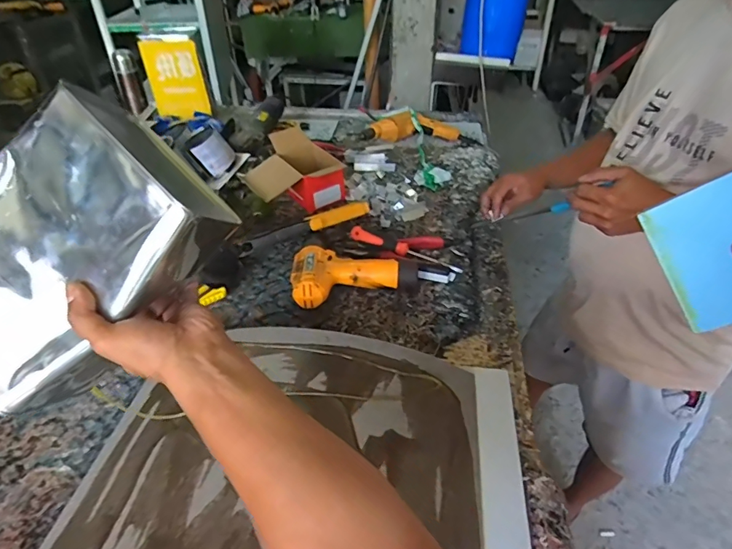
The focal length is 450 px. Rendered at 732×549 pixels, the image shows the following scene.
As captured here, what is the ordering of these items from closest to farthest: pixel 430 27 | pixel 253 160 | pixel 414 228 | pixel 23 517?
pixel 23 517, pixel 414 228, pixel 253 160, pixel 430 27

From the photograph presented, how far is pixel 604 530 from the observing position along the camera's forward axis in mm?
1287

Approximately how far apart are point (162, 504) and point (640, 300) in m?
0.706

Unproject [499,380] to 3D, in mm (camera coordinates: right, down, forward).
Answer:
(174, 139, 585)

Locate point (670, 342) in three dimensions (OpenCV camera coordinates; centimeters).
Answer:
(49.2, 11.0, 72.3)

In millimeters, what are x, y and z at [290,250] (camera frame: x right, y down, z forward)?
(-142, -45, 839)

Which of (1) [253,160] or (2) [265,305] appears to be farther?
(1) [253,160]

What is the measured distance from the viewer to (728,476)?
4.667 ft

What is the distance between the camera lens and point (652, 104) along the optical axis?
68.9 cm

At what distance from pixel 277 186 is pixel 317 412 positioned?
518mm

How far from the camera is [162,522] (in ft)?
1.320

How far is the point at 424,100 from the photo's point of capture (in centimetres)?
221.0

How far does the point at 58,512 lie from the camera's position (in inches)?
18.31

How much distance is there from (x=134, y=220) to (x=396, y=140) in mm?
982

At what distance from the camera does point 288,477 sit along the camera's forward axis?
28.0 cm

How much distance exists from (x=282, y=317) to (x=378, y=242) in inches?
8.43

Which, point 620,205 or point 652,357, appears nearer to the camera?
point 620,205

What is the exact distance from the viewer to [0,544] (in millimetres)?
441

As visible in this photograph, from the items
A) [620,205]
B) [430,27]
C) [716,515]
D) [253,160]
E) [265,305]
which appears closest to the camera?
[620,205]

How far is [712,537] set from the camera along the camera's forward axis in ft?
4.164

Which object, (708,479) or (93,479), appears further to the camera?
(708,479)

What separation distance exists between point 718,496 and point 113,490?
5.554ft

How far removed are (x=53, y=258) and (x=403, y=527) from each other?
0.337 metres
